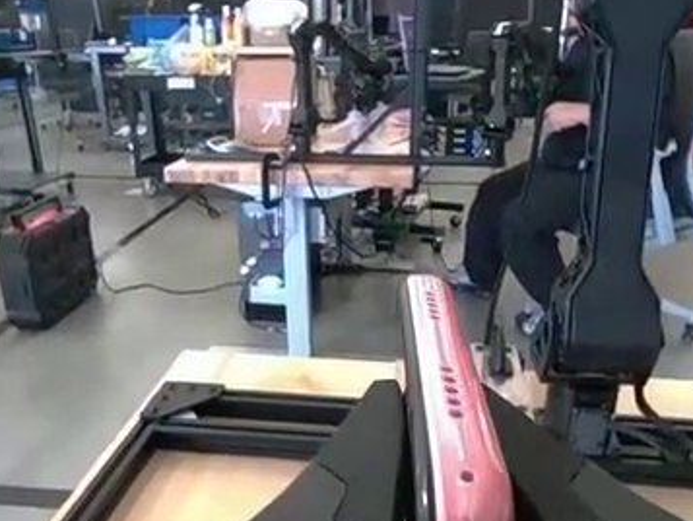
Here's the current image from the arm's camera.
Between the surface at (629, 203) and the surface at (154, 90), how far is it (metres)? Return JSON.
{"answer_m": 4.29}

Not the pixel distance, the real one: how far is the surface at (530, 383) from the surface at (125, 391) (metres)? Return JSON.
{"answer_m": 1.81}

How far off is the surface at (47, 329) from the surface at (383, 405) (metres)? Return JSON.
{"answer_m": 2.77}

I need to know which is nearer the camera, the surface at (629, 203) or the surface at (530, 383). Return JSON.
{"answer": "surface at (629, 203)"}

